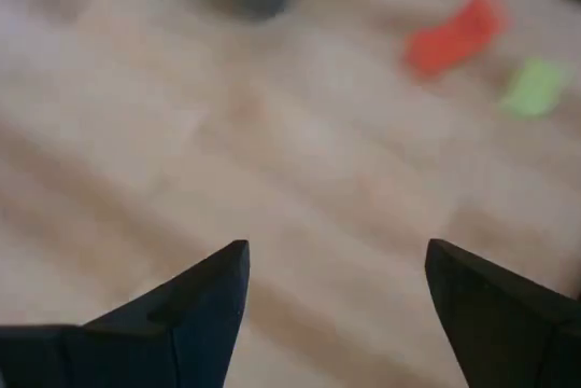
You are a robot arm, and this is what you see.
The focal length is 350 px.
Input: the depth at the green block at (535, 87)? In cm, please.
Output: It's 26.9 centimetres away.
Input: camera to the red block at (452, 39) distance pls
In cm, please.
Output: Somewhere near 26.5 centimetres.
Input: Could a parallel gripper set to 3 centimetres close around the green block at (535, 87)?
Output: no
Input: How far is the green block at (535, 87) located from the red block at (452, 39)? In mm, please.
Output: Close to 76 millimetres.
